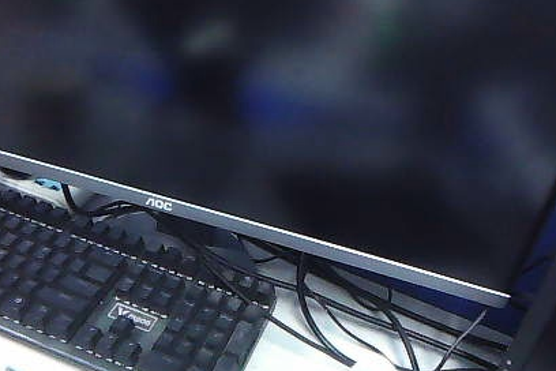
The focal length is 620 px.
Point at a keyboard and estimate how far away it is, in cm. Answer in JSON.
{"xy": [131, 308], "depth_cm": 57.0}
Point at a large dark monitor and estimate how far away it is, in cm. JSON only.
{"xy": [340, 40], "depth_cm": 44.4}
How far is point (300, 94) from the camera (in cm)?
47.1
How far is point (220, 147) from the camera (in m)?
0.509
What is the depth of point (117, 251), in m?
0.613
